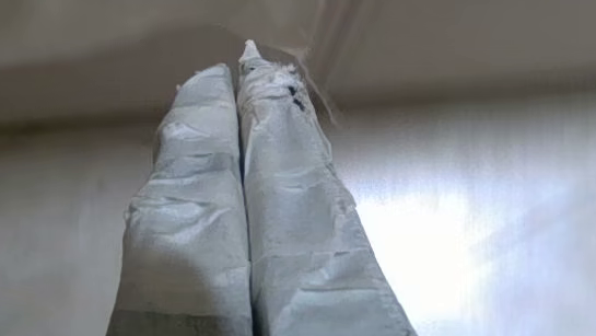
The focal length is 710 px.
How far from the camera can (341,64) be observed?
0.595 metres

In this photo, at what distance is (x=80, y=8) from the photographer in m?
0.348

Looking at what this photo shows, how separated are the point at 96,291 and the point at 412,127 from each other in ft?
1.209

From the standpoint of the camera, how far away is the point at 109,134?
2.333ft

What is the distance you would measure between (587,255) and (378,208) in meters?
0.212

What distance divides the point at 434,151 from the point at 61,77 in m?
0.398

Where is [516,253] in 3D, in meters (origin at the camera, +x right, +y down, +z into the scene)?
(0.214, 0.084, 0.756)

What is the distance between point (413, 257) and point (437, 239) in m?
0.032

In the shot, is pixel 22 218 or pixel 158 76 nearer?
pixel 158 76

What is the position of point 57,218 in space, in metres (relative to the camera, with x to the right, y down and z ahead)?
(-0.247, 0.052, 0.696)

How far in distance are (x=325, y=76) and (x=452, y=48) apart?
0.107m

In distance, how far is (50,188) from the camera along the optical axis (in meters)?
0.699

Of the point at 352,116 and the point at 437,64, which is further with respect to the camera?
the point at 352,116

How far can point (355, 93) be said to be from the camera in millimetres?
694

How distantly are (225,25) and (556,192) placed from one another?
0.481 metres

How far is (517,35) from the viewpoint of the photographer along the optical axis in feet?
1.898

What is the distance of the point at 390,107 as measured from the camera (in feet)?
2.501

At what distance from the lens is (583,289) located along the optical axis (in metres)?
0.759

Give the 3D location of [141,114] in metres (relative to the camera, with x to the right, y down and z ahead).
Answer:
(-0.153, -0.052, 0.669)

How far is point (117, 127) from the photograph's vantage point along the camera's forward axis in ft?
2.285
